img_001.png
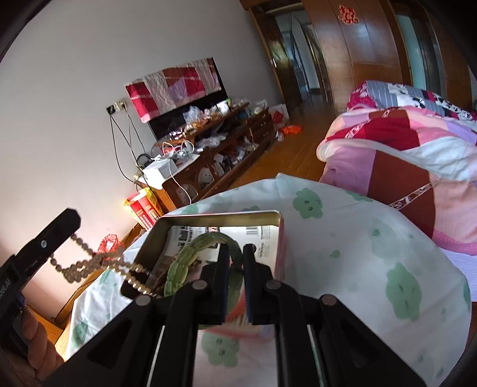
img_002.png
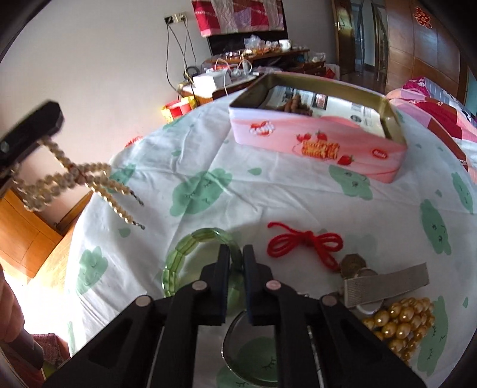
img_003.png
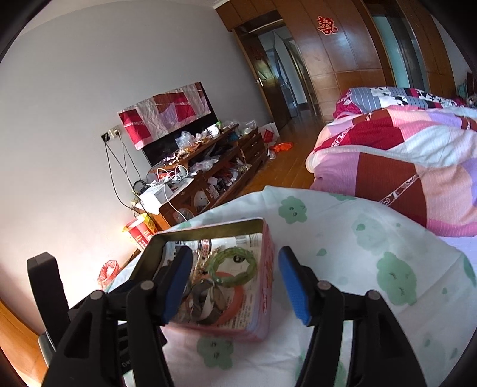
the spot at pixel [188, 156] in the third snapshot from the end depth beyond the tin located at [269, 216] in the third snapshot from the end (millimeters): 974
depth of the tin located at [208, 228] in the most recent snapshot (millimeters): 268
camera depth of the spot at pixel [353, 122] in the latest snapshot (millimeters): 572
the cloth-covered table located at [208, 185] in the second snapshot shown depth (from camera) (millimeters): 178
